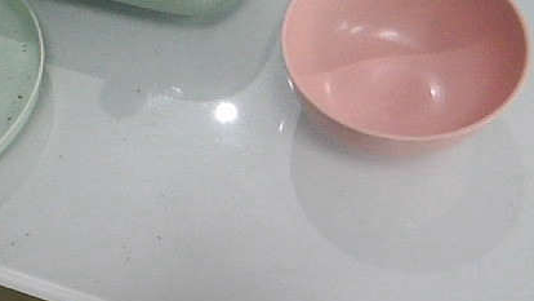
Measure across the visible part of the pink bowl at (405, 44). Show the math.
Real span ≈ 13.4 cm
Edges: (283, 45), (526, 45)
Span in the image = 526 - 283 = 243 px
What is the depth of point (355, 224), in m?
0.366
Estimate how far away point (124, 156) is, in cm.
39.4
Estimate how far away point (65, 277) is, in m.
0.360
